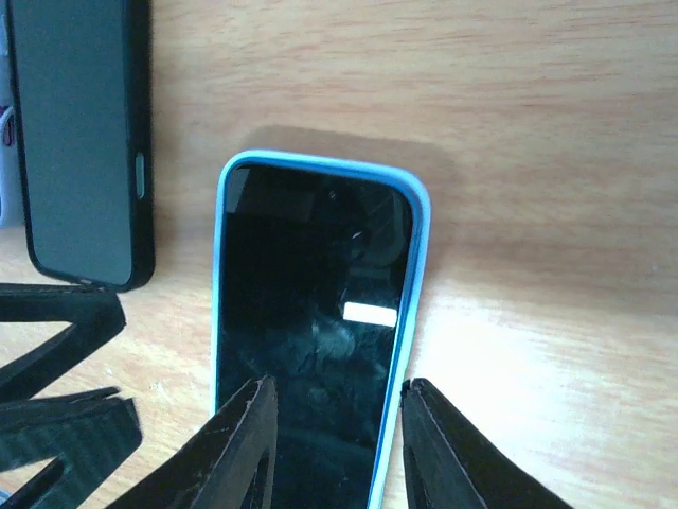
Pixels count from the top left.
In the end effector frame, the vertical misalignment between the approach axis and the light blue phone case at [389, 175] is 0.036 metres up.
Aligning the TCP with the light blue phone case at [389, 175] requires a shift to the right.
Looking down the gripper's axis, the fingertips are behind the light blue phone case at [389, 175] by 0.058 metres.
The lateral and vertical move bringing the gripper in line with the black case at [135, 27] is 0.081 metres left and 0.081 metres up.
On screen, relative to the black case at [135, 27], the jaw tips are lower.
